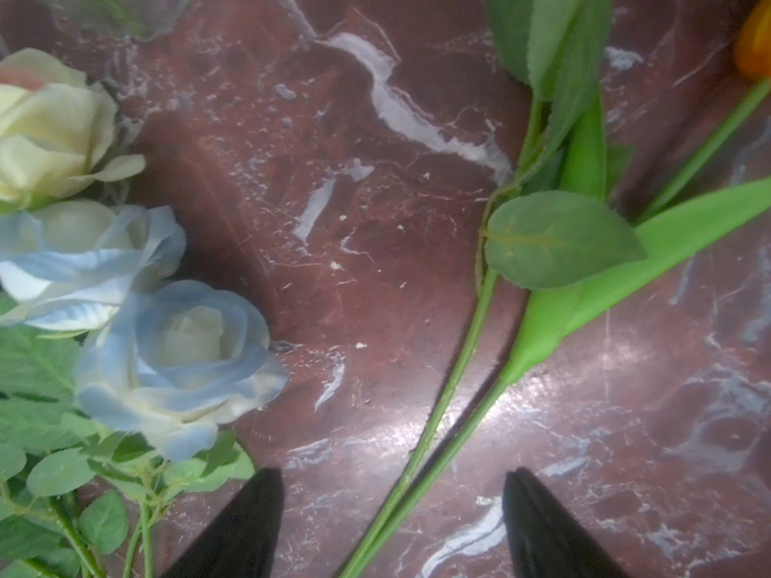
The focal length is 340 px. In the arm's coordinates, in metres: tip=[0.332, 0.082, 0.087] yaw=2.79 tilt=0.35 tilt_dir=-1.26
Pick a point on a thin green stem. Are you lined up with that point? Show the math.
Thin green stem: pixel (761, 88)
Spot straight below the gripper: (425, 370)
Error right in the picture ≈ 0.109 m
Error up in the picture ≈ 0.108 m
Picture right, in the arm's axes = (cos(yaw), sin(yaw)) = (cos(2.79), sin(2.79)) = (-0.939, 0.344)
Picture up, in the arm's axes = (-sin(yaw), cos(yaw)) = (-0.344, -0.939)
Move = error right · picture right + error up · picture up = 0.109 · (-0.939, 0.344) + 0.108 · (-0.344, -0.939) = (-0.140, -0.064) m
Goal = tip + move = (0.332, 0.082) + (-0.140, -0.064) = (0.192, 0.018) m
Distance to move = √((-0.140)² + (-0.064)²) = 0.154 m
Lined up (within 0.02 m)? 0.154 ≥ 0.02, so no
